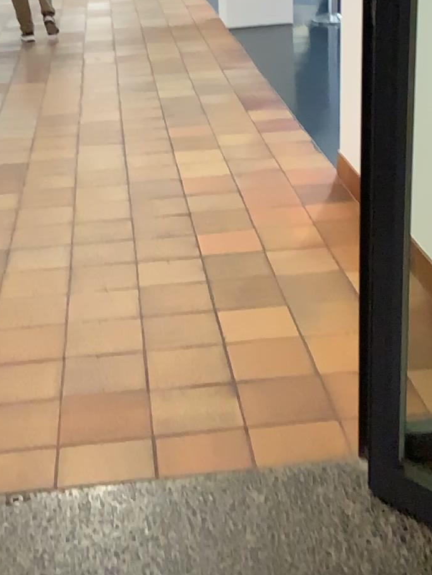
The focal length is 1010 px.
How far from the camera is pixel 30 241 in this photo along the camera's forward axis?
4.11 metres

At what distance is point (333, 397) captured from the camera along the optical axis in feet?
9.53

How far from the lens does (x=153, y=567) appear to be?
2.28 metres

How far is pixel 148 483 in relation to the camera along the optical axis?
8.42ft

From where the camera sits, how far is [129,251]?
3970 millimetres

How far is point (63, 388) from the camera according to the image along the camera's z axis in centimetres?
300

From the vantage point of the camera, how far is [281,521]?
2.41 meters

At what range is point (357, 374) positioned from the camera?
2.43 m

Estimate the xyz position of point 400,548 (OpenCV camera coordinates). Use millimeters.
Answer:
(405, 574, 2305)

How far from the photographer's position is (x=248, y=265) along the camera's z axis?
381 cm
